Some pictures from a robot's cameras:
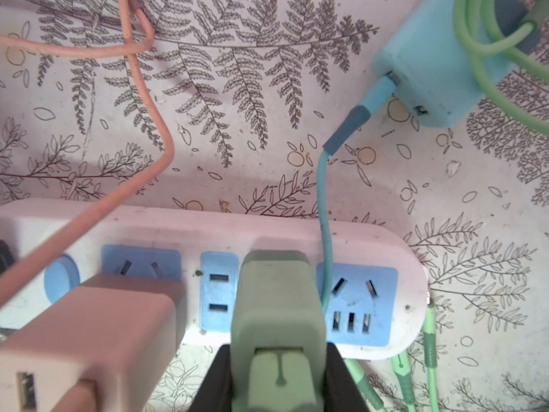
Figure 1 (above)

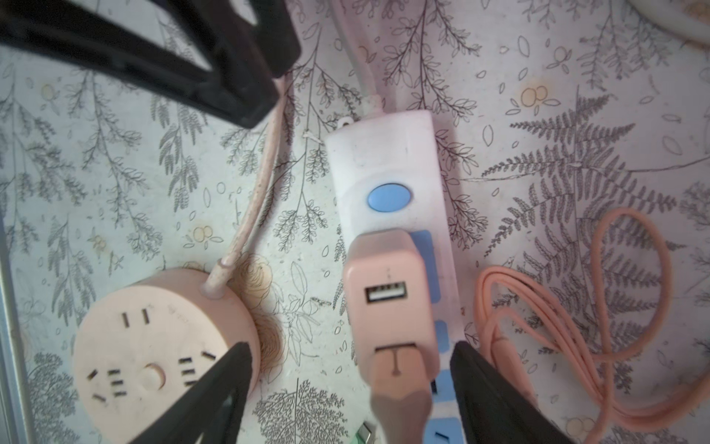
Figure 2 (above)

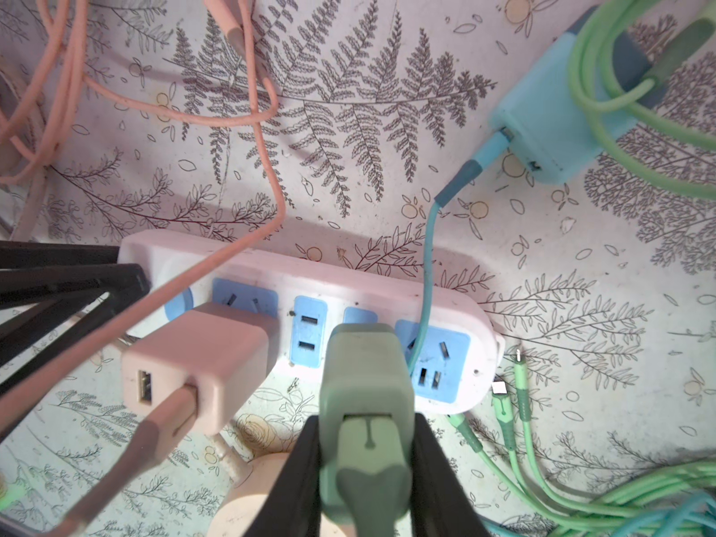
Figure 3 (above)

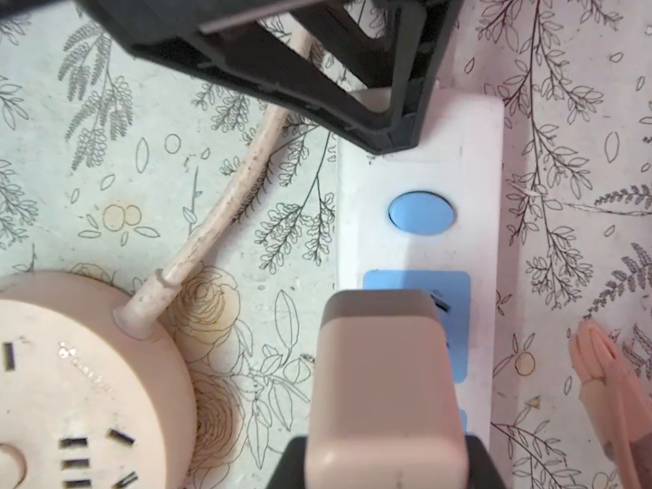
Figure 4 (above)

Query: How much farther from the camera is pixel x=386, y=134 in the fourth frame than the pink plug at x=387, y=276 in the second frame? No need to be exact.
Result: 0.06 m.
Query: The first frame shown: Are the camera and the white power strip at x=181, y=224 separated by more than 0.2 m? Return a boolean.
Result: False
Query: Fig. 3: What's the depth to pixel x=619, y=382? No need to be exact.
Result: About 0.15 m.
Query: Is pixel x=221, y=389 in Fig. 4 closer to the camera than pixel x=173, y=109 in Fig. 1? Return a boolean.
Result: False
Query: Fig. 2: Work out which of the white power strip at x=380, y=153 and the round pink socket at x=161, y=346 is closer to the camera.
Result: The white power strip.
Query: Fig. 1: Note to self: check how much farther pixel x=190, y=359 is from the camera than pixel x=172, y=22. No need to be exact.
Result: About 0.04 m.
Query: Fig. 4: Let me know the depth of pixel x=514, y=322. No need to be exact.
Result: About 0.18 m.
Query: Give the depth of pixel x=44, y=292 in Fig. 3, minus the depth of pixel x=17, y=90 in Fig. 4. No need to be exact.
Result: -0.06 m.
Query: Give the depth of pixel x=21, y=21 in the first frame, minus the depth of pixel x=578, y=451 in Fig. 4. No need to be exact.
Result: -0.06 m.
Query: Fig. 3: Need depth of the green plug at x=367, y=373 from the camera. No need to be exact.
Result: About 0.08 m.
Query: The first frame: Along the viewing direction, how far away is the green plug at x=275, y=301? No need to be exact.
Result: About 0.08 m.
